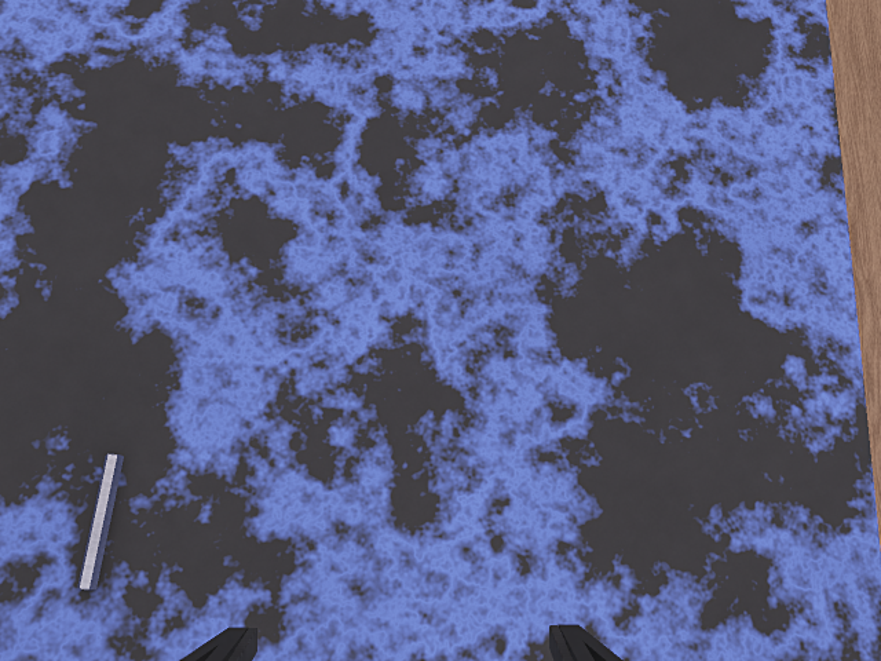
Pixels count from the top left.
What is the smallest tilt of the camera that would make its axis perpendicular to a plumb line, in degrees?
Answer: Approx. 71 degrees
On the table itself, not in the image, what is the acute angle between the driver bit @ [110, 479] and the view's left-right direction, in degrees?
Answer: Approx. 85 degrees
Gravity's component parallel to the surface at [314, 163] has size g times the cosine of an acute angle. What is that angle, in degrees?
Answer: Approx. 90 degrees
